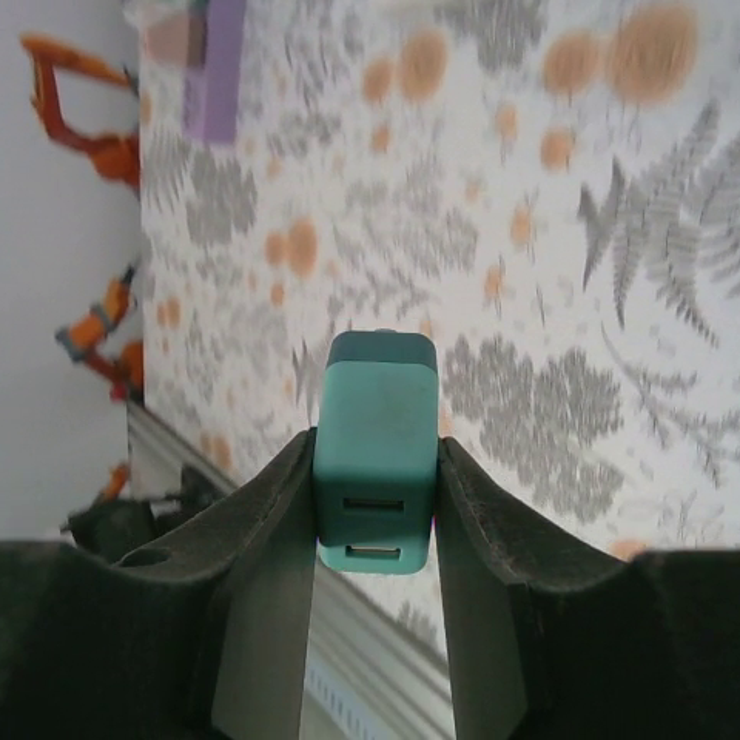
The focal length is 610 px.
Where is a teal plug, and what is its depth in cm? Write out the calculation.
Position in the image: (378, 403)
Edges: (369, 572), (381, 330)
Apparent size = √((381 - 369)² + (572 - 330)²) = 242 px
Real size ≈ 5.8 cm
Depth = focal length × real size / apparent size = 610 × 5.8 / 242 = 14.6 cm
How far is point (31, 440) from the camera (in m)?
0.806
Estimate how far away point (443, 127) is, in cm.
36.0
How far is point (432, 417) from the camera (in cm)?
13.1
